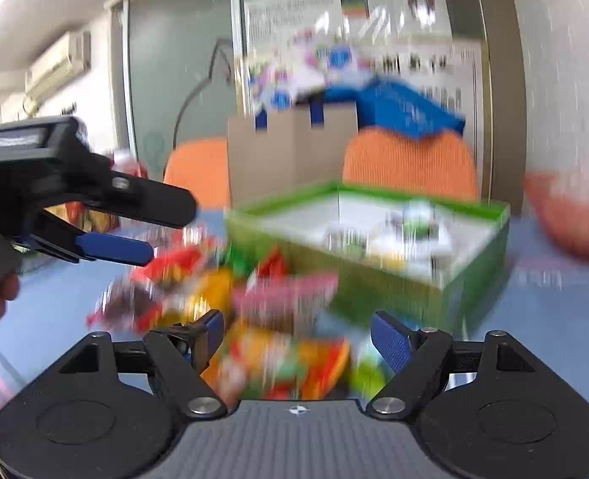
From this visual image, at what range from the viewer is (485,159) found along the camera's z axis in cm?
90.9

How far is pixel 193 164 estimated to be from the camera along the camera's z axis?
1078mm

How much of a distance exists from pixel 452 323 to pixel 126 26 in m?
1.829

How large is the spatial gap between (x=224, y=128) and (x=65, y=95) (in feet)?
4.496

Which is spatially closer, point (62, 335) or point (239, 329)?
point (239, 329)

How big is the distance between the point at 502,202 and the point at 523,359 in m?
1.113

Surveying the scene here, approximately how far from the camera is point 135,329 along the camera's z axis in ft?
0.848

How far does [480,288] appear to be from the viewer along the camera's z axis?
24.6 centimetres

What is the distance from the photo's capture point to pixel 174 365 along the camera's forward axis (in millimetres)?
71

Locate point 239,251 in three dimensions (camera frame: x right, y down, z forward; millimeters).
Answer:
(-64, 14, 360)

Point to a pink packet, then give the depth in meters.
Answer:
(284, 293), 0.209 meters

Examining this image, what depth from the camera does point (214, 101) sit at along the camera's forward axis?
47.76 inches

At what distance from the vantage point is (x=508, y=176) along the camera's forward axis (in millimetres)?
892

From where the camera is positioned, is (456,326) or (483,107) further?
(483,107)

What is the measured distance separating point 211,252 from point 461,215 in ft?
0.961

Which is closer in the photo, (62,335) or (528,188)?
(62,335)

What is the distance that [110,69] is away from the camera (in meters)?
1.319

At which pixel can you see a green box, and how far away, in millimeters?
(403, 288), 195 millimeters

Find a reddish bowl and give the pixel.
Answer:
(583,216)

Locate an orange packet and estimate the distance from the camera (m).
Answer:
(284, 363), 0.170 m

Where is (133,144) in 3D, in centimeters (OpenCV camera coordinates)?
(-84.8, -49.3, 144.6)
